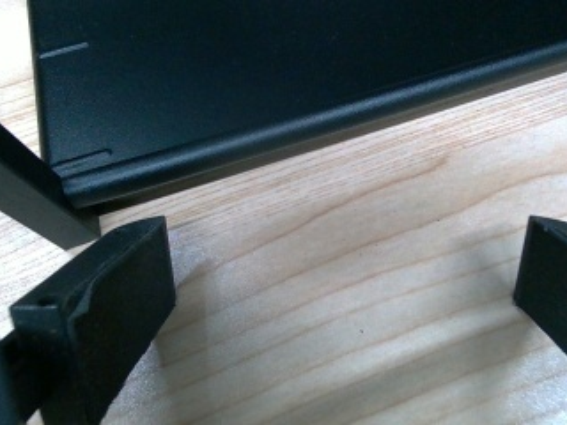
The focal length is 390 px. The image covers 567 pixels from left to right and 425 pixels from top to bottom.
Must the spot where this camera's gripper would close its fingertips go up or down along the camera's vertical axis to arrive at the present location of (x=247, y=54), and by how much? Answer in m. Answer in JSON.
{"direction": "up", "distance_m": 0.063}

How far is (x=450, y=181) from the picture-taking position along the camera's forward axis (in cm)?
11.8

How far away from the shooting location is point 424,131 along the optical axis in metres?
0.126

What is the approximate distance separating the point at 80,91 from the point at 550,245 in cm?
14.3

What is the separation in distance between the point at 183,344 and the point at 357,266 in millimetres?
52

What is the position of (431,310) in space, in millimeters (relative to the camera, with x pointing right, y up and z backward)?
(41, -27, -103)

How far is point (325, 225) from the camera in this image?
11.5cm

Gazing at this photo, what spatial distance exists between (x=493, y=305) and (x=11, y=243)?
0.141 meters

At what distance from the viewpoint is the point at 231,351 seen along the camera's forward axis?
0.103 meters

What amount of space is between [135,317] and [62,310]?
1.8 centimetres

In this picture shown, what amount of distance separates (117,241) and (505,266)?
0.333 feet

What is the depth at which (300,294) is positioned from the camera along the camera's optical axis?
4.23 inches

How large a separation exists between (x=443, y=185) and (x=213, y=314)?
0.079 m

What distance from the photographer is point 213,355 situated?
103 millimetres

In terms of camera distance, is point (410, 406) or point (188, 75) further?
point (188, 75)

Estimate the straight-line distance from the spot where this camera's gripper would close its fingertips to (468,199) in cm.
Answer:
4.2

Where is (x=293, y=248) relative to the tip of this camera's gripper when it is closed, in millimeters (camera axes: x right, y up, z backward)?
(-14, -3, 0)

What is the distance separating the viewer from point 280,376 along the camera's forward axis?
0.100 m

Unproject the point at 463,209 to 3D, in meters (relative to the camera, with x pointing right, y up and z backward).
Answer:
(0.055, 0.001, -0.114)

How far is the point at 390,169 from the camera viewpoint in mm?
122

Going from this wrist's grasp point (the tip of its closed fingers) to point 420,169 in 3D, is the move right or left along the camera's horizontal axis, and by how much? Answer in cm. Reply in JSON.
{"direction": "right", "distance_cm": 2.8}

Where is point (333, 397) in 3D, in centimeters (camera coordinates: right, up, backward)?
(1.3, -4.7, -9.6)

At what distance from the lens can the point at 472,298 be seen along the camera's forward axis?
0.104m
